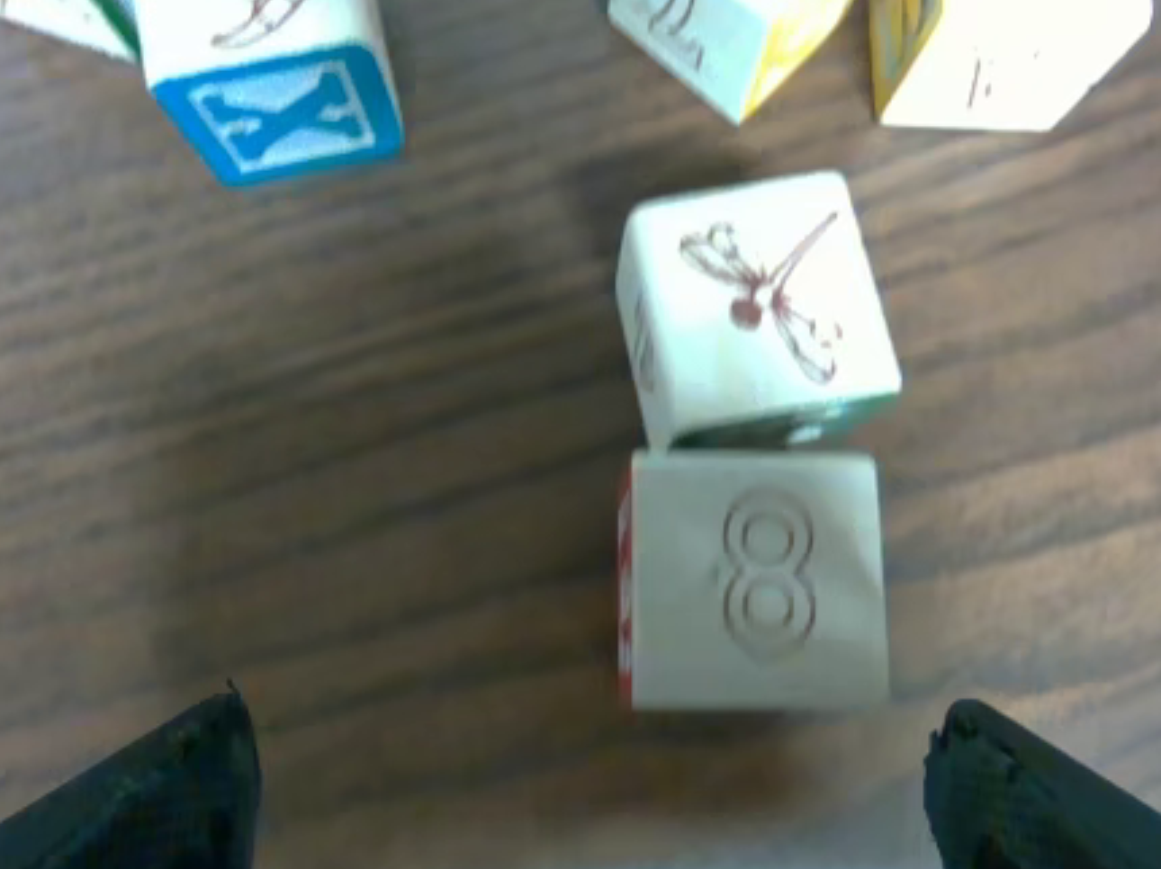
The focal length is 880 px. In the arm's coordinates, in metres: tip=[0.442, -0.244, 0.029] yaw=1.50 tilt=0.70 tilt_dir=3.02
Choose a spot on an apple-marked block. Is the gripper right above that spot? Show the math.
Apple-marked block: pixel (260, 39)
Where the gripper would land: (575, 723)
Gap right in the image ≈ -0.044 m
Gap up in the image ≈ 0.090 m
Image right, in the arm's axes = (cos(yaw), sin(yaw)) = (cos(1.50), sin(1.50)) = (0.071, 0.997)
Image up, in the arm's axes = (-sin(yaw), cos(yaw)) = (-0.997, 0.071)
Move = gap right · image right + gap up · image up = -0.044 · (0.071, 0.997) + 0.090 · (-0.997, 0.071) = (-0.093, -0.037) m
New position = tip + move = (0.442, -0.244) + (-0.093, -0.037) = (0.349, -0.281) m
Distance to move = √((-0.093)² + (-0.037)²) = 0.100 m
Lined up (within 0.02 m)? 0.100 ≥ 0.02, so no
